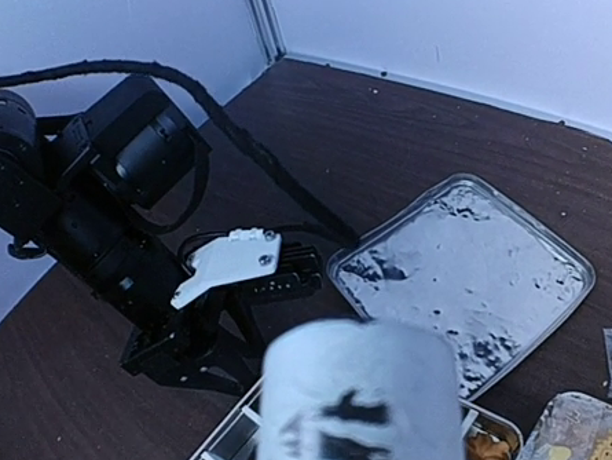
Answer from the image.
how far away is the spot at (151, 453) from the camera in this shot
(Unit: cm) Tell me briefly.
Its depth is about 36.4 cm.
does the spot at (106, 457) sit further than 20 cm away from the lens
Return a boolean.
True
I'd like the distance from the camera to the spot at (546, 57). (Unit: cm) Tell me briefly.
Maybe 46.9 cm.
